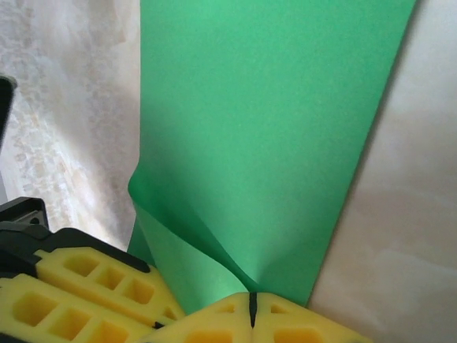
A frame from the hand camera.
Right now, the green paper near [261, 91] is 2.5 inches from the gripper tips.
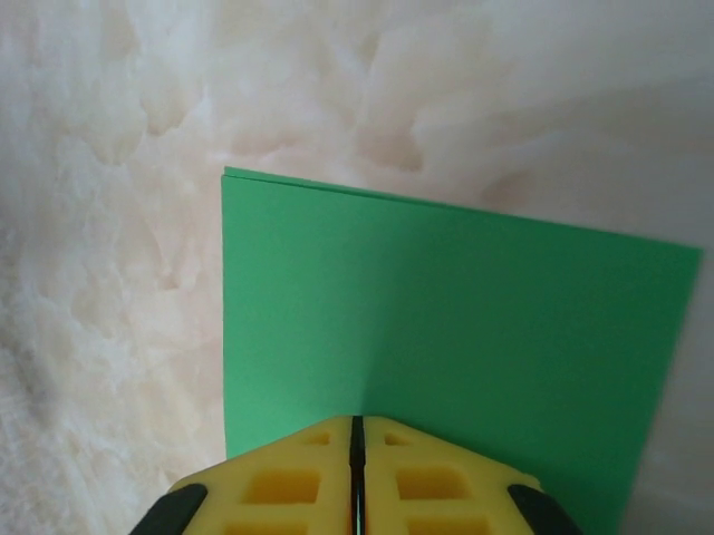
Right now, the green paper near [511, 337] is 1.6 inches from the gripper tips.
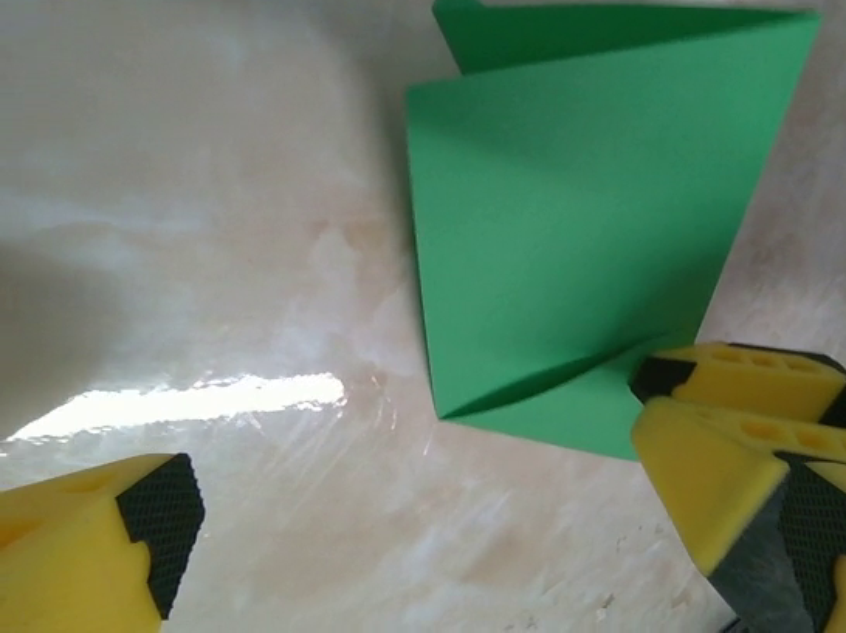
Right now, the thin bright green paper sheet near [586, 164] is 2.9 inches from the gripper tips.
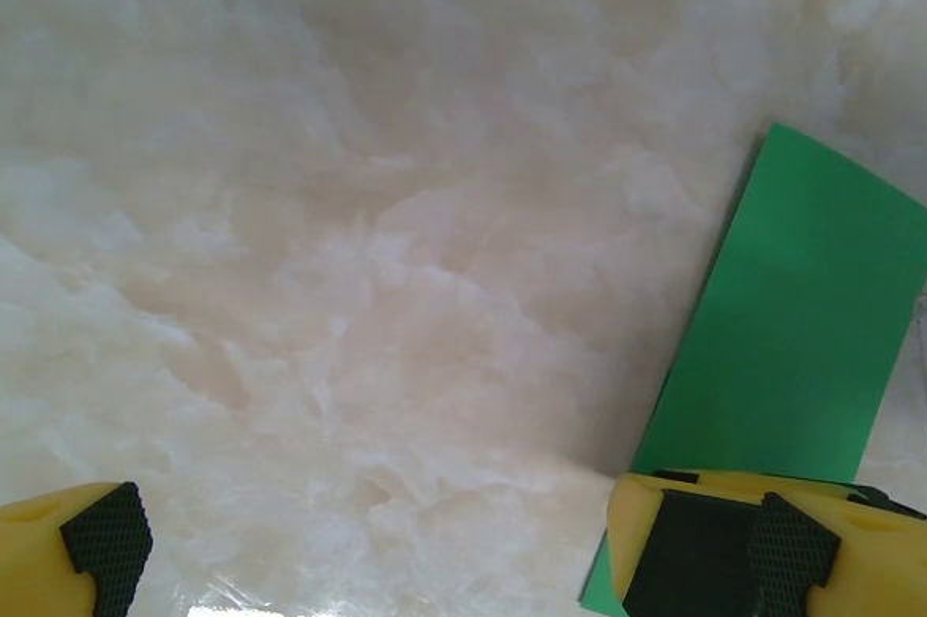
Right now, the green paper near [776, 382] is 7.7 inches from the gripper tips.
